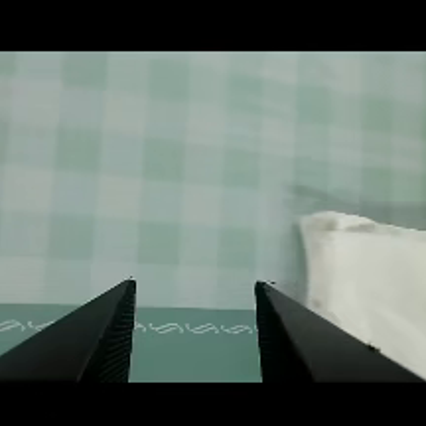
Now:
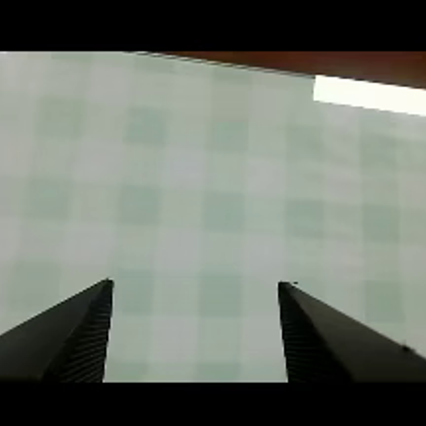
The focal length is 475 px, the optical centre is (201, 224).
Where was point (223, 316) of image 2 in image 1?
[163, 175]
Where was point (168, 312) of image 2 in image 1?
[111, 169]
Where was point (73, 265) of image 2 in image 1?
[18, 119]
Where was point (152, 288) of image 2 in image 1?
[96, 146]
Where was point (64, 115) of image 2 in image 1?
out of view
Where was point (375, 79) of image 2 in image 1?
out of view
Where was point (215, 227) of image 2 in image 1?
[158, 92]
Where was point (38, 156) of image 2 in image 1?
out of view
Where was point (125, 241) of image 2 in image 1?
[69, 99]
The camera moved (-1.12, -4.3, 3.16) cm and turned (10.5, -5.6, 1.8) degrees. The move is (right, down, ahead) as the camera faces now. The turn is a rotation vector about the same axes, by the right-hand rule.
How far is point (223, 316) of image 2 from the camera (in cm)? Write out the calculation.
Same point in image 1: (163, 175)
Lens distortion: small
With the camera's turn undone = (163, 175) rotated by (-10.5, 5.6, -1.8) degrees = (210, 263)
Shift in y = 263 - 316 = -53 px
Pixels from centre = 263 - 224 = 39 px
Depth = (focal length × move down - pixels from centre × move ahead) / shift = (475 × (-4.3) - 39 × 3.16) / (-53) = (-2042.5 - 123.24) / (-53) = -2165.74 / (-53) = 40.9 cm
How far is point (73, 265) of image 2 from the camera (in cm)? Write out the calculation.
Same point in image 1: (18, 119)
Lens distortion: small
With the camera's turn undone = (18, 119) rotated by (-10.5, 5.6, -1.8) degrees = (71, 214)
Shift in y = 214 - 265 = -51 px
Pixels from centre = 214 - 224 = -10 px
Depth = (focal length × move down - pixels from centre × move ahead) / shift = (475 × (-4.3) - (-10) × 3.16) / (-51) = (-2042.5 - (-31.6)) / (-51) = -2010.9 / (-51) = 39.4 cm
